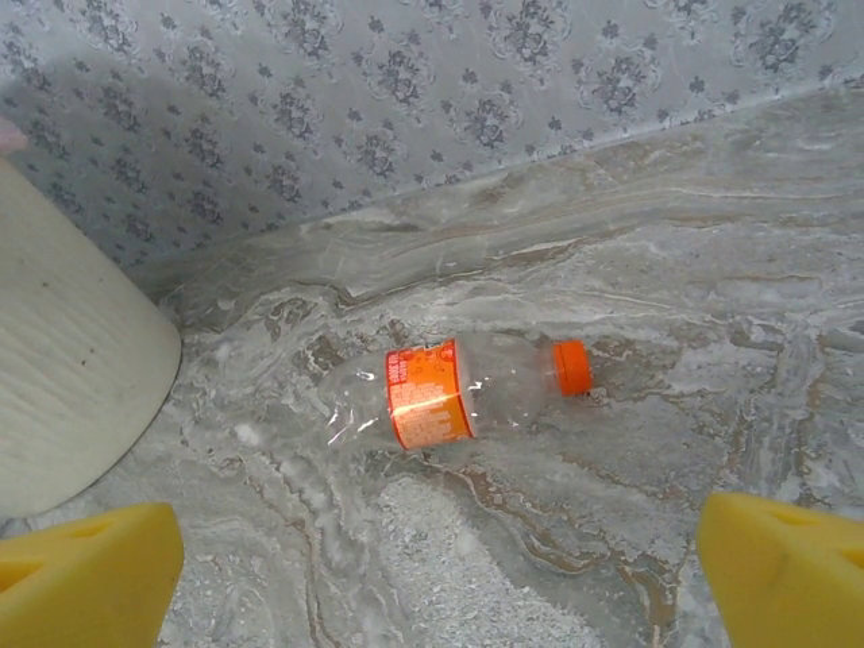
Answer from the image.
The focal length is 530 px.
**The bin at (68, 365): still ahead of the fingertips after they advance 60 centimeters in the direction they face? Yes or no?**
No

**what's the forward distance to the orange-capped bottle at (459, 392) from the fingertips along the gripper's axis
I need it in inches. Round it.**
7 inches

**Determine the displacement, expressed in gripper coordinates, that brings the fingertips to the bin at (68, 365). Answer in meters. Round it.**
0.27 meters left, 0.12 meters down, 0.27 meters forward

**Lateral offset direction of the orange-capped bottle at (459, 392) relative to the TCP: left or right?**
Right

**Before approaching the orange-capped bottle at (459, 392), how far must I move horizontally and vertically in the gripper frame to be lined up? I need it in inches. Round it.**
1 inch right / 3 inches down

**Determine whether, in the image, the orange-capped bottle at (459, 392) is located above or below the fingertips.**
Above

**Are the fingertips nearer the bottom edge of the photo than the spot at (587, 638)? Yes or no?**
No

